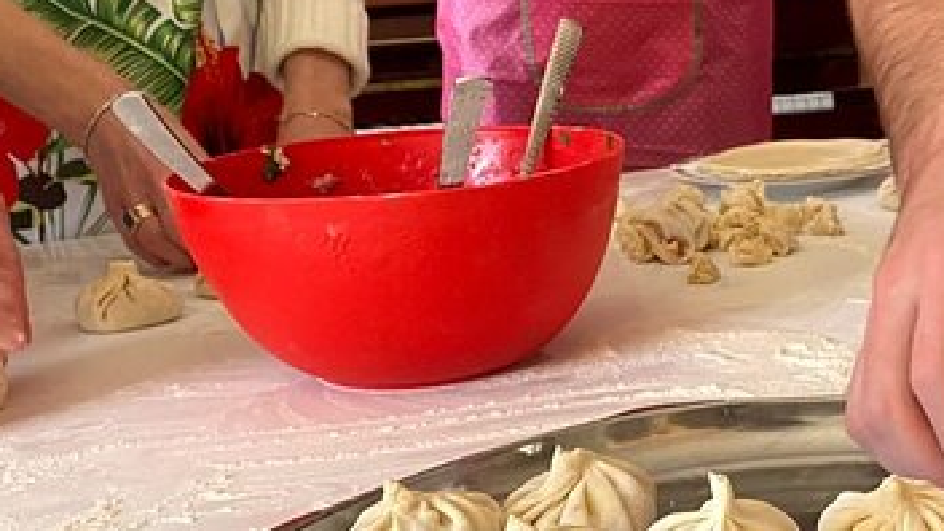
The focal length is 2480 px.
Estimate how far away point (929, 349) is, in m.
1.271
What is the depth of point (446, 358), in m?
1.482
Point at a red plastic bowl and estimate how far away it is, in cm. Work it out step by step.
Location: (406, 250)
Edges: (202, 261), (604, 240)
Apparent span = √((604 − 202)² + (261 − 240)²) = 403 px
Real span ≈ 23.5 cm
Depth = focal length × real span ÷ apparent span = 2480 × 23.5 ÷ 403 = 144.6 cm
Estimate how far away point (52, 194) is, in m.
1.894
